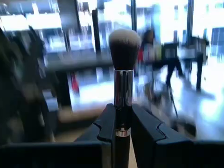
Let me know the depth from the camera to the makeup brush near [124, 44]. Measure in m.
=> 0.1 meters
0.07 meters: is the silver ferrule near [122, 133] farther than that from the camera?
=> yes
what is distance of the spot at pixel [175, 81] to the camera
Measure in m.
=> 3.3 meters
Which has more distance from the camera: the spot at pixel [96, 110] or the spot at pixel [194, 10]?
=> the spot at pixel [194, 10]
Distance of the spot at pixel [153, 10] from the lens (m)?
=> 3.4 meters
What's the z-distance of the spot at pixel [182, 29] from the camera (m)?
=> 3.7 meters
